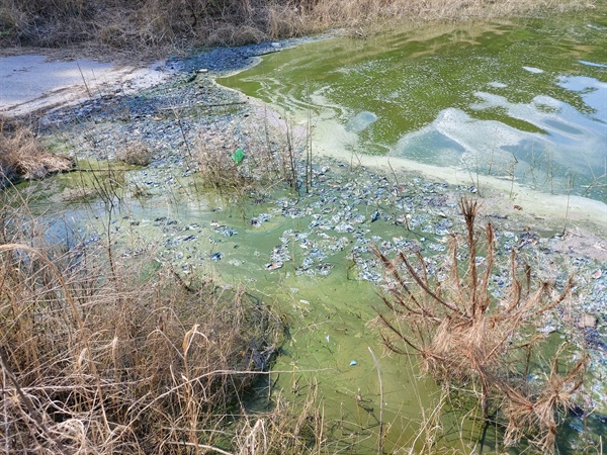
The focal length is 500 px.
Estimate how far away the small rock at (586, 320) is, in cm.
323.0
